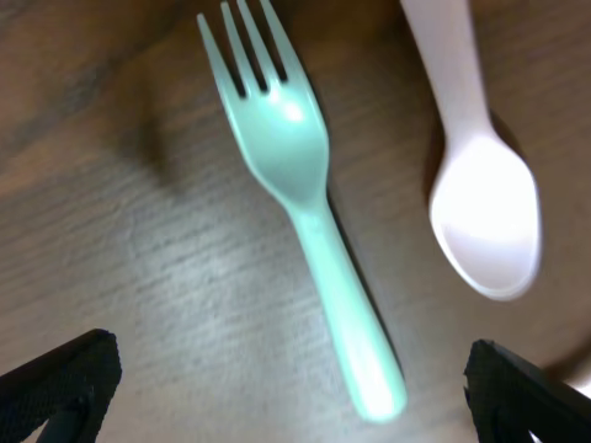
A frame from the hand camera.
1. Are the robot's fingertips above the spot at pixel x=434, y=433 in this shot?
Yes.
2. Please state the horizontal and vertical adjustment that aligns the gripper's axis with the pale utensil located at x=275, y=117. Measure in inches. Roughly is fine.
That's 0 inches to the left and 2 inches up.
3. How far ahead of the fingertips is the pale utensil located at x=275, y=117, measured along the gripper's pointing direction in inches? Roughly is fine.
That'd be 2 inches.
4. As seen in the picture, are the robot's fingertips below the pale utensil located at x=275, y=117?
Yes.
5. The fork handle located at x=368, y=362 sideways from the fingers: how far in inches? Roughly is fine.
Close to 1 inch to the right.
